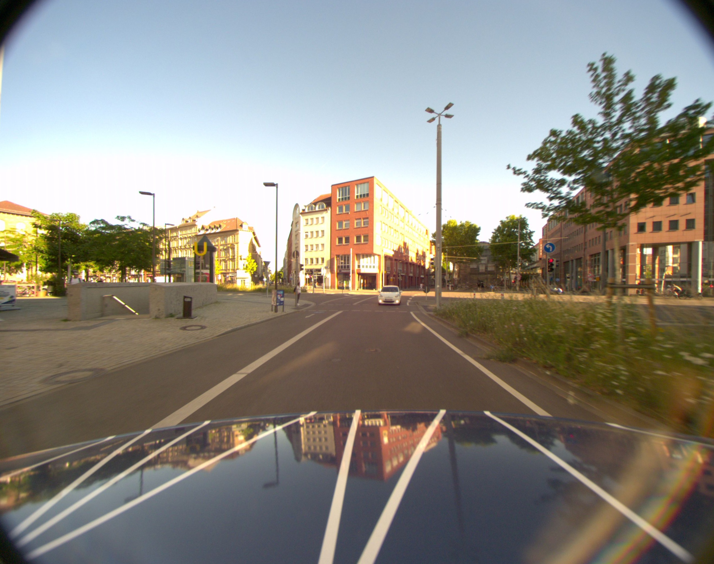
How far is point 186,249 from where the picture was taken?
254ft

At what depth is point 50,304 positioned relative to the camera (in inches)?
580

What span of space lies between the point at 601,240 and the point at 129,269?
2486 inches

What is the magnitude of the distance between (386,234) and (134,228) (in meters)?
42.0

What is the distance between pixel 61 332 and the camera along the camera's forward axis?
770 centimetres

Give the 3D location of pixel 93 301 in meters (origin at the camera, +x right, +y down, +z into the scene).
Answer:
(-10.06, 0.62, 9.52)

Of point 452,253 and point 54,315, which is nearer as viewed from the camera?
point 54,315

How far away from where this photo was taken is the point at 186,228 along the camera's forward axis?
78.0 m

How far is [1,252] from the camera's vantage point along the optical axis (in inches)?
442

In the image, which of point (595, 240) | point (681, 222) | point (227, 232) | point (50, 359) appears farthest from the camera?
point (227, 232)

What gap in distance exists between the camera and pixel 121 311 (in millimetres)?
11257

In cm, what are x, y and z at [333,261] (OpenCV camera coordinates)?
(-523, -501, 5310)

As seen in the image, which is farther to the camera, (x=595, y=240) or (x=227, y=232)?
(x=227, y=232)

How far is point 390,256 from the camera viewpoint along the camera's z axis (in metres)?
57.1

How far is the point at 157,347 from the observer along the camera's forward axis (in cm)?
691

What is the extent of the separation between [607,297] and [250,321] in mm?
11606

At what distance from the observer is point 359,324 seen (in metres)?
9.68

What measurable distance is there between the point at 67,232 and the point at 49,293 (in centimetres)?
790

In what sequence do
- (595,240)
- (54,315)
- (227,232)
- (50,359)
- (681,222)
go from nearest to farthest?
(50,359)
(54,315)
(681,222)
(595,240)
(227,232)

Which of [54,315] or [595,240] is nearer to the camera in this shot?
[54,315]

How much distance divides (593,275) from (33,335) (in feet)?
174

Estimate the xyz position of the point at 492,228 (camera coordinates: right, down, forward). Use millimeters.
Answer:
(33587, -13952, 62765)

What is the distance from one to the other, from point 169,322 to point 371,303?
13.3 metres
